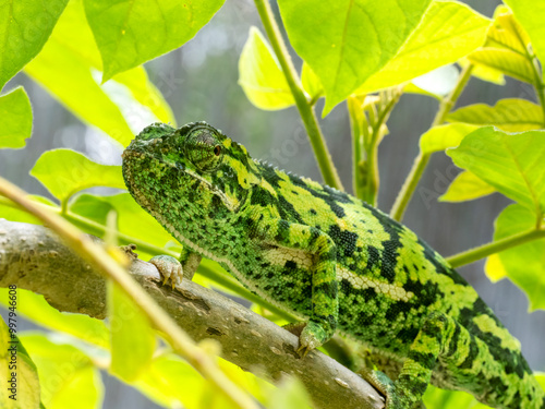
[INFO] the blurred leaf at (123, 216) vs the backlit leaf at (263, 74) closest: The blurred leaf
